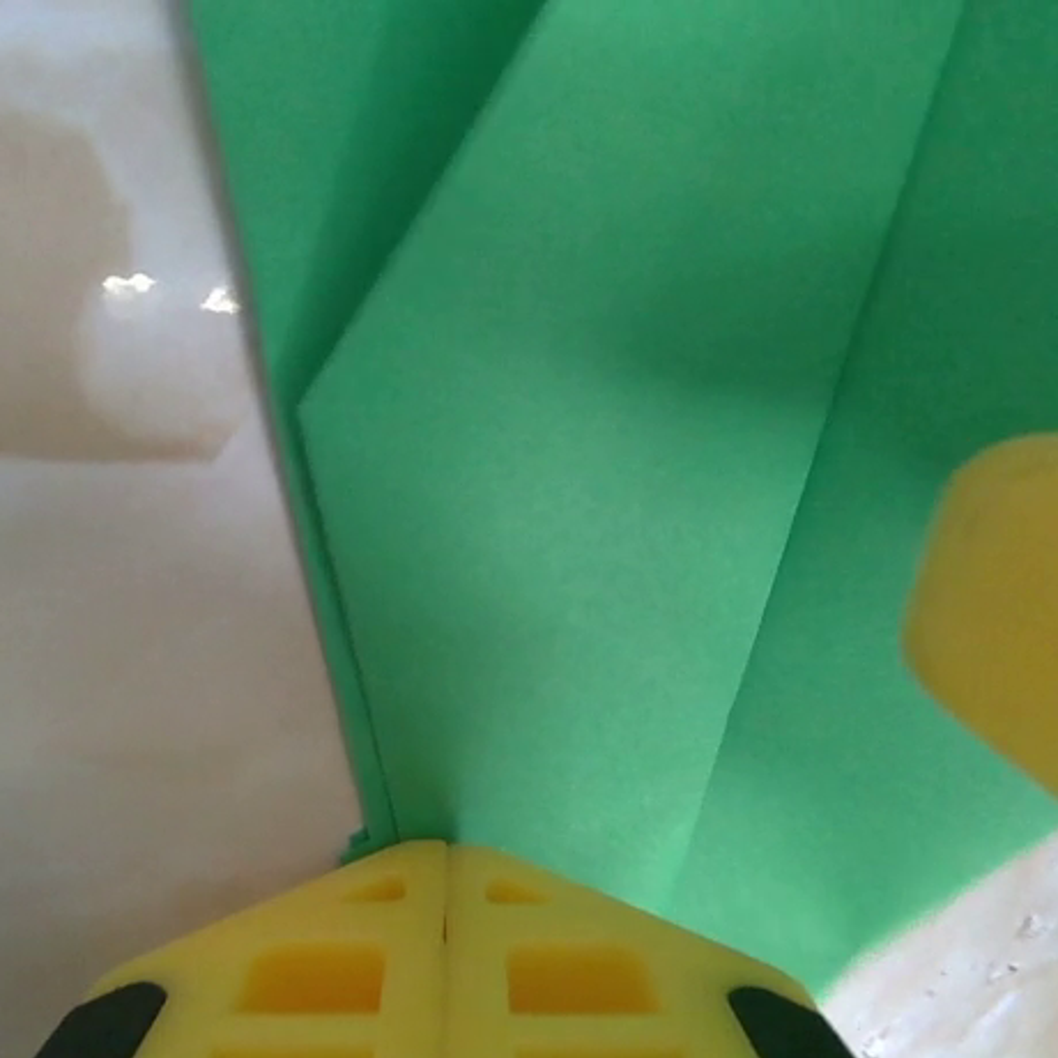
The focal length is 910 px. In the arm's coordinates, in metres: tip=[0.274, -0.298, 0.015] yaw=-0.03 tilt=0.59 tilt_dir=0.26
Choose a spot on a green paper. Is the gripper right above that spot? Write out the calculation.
Green paper: at (606, 263)
Where the gripper would land: (441, 883)
Error right in the image ≈ 0.016 m
Error up in the image ≈ 0.062 m
Image right, in the arm's axes = (cos(yaw), sin(yaw)) = (cos(-0.03), sin(-0.03)) = (1.000, -0.030)
Image up, in the arm's axes = (-sin(yaw), cos(yaw)) = (0.030, 1.000)
Move = error right × image right + error up × image up = 0.016 × (1.000, -0.030) + 0.062 × (0.030, 1.000) = (0.018, 0.062) m
Goal = tip + move = (0.274, -0.298) + (0.018, 0.062) = (0.292, -0.236) m
Distance to move = √(0.018² + 0.062²) = 0.065 m
Lined up (within 0.02 m)? 0.065 ≥ 0.02, so no
